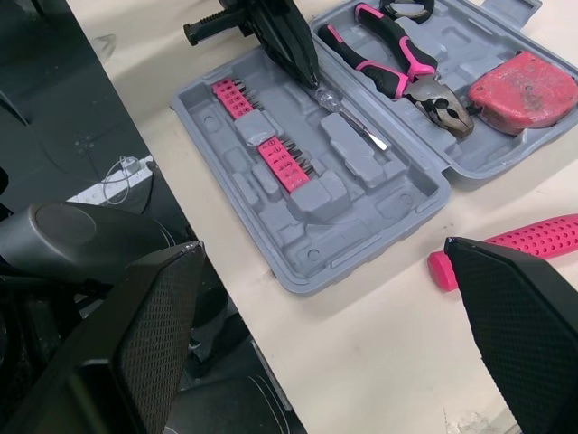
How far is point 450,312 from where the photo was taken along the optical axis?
0.642ft

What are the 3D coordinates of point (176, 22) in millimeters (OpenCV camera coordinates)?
(-116, -198, 358)

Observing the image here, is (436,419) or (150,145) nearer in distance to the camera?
(436,419)

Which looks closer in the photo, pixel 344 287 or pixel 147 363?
pixel 147 363

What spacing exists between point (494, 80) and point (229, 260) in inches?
8.61

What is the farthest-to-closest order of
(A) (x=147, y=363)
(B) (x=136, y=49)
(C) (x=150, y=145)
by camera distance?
(B) (x=136, y=49)
(C) (x=150, y=145)
(A) (x=147, y=363)

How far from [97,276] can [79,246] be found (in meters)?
0.035

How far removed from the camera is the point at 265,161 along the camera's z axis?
9.72 inches

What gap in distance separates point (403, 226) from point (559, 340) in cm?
14.8

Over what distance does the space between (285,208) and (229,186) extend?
4.0 cm

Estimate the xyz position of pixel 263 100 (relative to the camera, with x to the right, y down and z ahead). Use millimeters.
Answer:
(-21, -92, 279)

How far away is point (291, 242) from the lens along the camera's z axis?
0.219 m

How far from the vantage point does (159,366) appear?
0.070m

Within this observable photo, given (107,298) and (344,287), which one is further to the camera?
(344,287)

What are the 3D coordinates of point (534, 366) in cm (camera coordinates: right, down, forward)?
(4.6, 2.8, 6.6)

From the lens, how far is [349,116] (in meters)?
0.252

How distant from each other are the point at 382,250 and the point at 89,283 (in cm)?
28.3

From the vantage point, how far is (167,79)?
0.320m

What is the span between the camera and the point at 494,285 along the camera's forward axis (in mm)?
77

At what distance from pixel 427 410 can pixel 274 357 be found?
0.083 meters

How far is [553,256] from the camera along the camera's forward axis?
19.6cm

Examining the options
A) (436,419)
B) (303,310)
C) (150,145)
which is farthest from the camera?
(150,145)

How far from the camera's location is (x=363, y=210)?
0.736 ft
